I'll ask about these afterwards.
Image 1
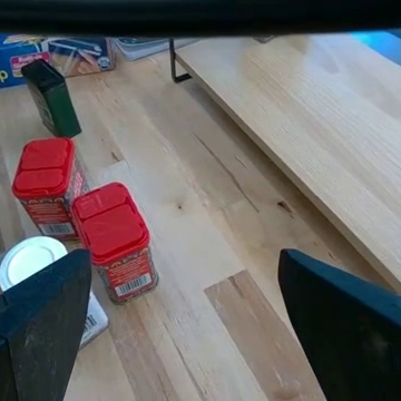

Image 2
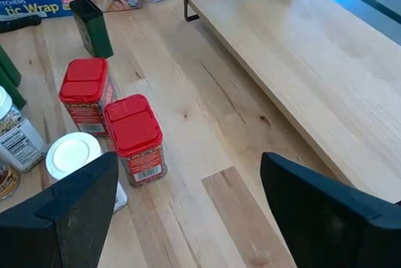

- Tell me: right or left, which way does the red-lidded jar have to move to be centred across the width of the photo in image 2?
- right
